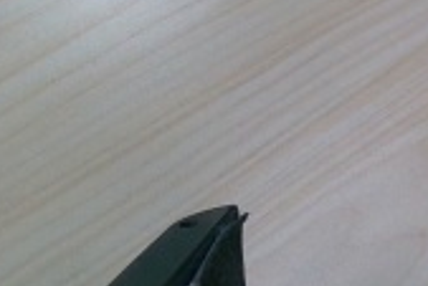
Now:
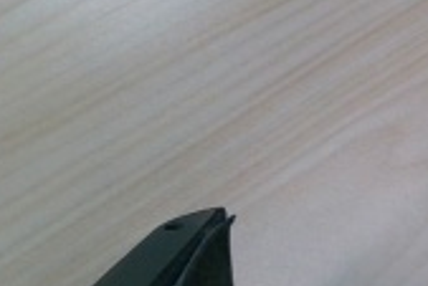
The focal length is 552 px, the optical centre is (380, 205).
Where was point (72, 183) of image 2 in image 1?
[39, 273]
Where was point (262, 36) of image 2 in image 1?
[226, 116]
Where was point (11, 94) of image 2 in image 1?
out of view
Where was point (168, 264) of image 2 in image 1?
on the gripper
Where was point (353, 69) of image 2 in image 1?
[315, 148]
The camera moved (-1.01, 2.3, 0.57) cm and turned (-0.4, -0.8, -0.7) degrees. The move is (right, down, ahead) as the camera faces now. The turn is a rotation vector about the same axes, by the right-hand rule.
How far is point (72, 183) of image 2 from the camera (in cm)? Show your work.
In image 1: (39, 273)
Lens distortion: small
With the camera's turn undone = (39, 273) rotated by (0.4, 0.8, 0.7) degrees = (49, 264)
Shift in y = 264 - 183 = 81 px
Pixels from centre = 264 - 205 = 59 px
Depth = (focal length * move down - pixels from centre * move ahead) / shift = (552 * 2.3 - 59 * 0.57) / 81 = (1269.6 - 33.63) / 81 = 1235.97 / 81 = 15.3 cm
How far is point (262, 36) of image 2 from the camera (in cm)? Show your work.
In image 1: (226, 116)
Lens distortion: small
With the camera's turn undone = (226, 116) rotated by (0.4, 0.8, 0.7) degrees = (235, 111)
Shift in y = 111 - 36 = 75 px
Pixels from centre = 111 - 205 = -94 px
Depth = (focal length * move down - pixels from centre * move ahead) / shift = (552 * 2.3 - (-94) * 0.57) / 75 = (1269.6 - (-53.58)) / 75 = 1323.18 / 75 = 17.6 cm
